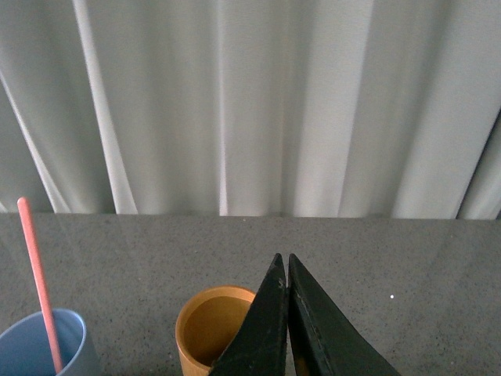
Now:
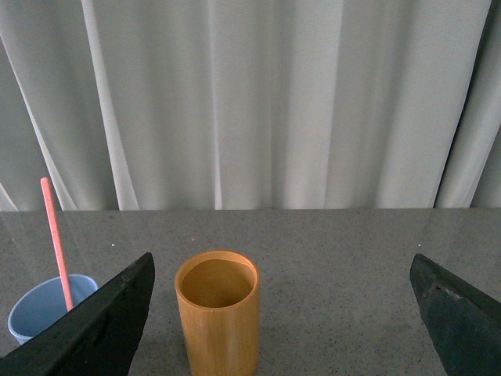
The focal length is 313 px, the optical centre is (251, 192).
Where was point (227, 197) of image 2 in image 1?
[233, 201]
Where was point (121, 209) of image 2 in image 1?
[118, 213]
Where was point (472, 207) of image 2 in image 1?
[499, 219]
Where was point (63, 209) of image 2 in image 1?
[56, 211]
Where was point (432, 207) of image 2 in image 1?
[455, 218]
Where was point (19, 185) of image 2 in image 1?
[8, 185]
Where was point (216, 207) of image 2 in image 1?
[221, 213]
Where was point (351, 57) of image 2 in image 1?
[379, 53]
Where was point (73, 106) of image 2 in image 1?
[64, 102]
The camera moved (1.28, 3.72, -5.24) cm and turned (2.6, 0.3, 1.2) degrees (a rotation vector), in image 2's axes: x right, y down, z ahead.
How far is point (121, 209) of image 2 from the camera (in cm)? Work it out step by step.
In image 1: (118, 213)
Lens distortion: small
Corrected for the turn = (118, 213) rotated by (-2.6, -0.3, -1.2) degrees = (116, 230)
Parallax in y = 230 - 209 = 21 px
Pixels from centre = 230 - 192 = 38 px
Depth = (focal length * move down - pixels from centre * move ahead) / parallax = (313 * 3.72 - 38 * (-5.24)) / 21 = (1164.36 - (-199.12)) / 21 = 1363.48 / 21 = 64.9 cm
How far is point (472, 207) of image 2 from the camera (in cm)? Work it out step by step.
In image 1: (499, 219)
Lens distortion: small
Corrected for the turn = (499, 219) rotated by (-2.6, -0.3, -1.2) degrees = (498, 228)
Parallax in x = 498 - 472 = 26 px
Pixels from centre = 498 - 251 = 247 px
Depth = (focal length * move right - pixels from centre * move ahead) / parallax = (313 * 1.28 - 247 * (-5.24)) / 26 = (400.64 - (-1294.28)) / 26 = 1694.92 / 26 = 65.2 cm
